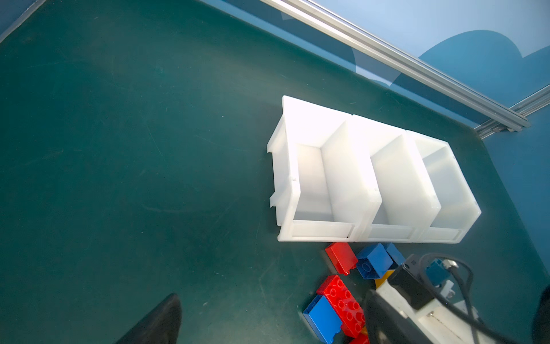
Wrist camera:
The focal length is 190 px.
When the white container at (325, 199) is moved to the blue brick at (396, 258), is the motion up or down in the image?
down
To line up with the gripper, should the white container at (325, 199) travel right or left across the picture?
left
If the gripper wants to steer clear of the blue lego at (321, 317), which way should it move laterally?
left
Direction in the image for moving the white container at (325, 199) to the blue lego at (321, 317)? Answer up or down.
down
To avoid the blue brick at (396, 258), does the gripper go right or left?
left
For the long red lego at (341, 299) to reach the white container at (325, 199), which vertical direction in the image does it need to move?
up
